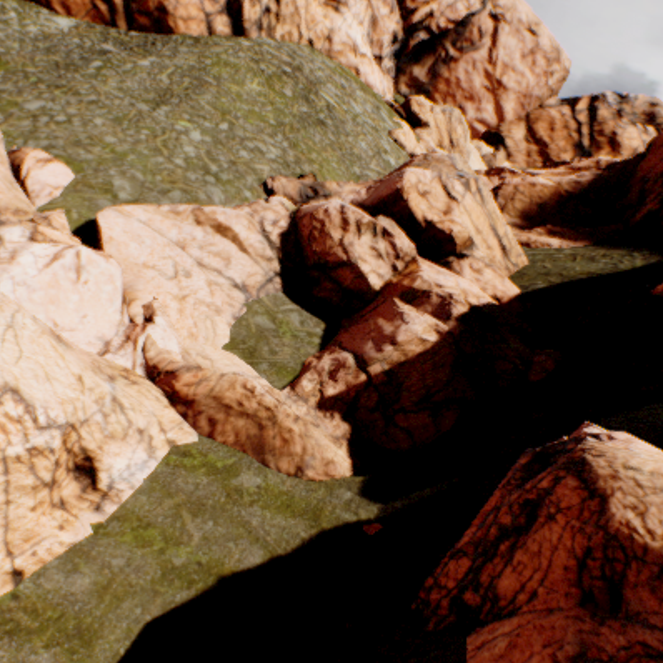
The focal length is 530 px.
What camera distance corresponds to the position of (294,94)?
42.5 metres

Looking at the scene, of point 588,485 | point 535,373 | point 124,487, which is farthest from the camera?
point 535,373

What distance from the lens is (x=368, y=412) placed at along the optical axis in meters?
19.6

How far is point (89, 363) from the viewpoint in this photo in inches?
620

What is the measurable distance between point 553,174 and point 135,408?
43983 mm

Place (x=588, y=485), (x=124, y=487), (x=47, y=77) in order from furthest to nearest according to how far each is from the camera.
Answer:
(x=47, y=77) > (x=124, y=487) > (x=588, y=485)

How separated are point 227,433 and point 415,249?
15374mm

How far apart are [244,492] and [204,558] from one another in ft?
8.18

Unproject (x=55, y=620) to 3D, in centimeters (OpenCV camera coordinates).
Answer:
(-638, 670, 1158)

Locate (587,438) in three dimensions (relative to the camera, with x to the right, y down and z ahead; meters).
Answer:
(4.88, 2.10, 10.20)

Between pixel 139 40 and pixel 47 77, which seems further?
pixel 139 40

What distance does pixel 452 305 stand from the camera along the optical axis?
22640mm

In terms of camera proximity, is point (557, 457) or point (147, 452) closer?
point (557, 457)

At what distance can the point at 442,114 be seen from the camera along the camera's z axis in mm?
57037

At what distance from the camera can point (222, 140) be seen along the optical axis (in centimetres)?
3362

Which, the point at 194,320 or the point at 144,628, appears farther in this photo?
the point at 194,320

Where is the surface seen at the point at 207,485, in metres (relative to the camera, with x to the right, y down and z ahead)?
(-3.81, 4.74, 15.77)

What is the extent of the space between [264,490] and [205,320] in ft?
28.4

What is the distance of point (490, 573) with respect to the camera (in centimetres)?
954

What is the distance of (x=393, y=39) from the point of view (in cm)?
6065

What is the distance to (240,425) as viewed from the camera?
17408 mm

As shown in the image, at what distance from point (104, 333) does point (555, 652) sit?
16.4 m

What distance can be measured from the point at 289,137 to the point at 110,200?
16.1 metres
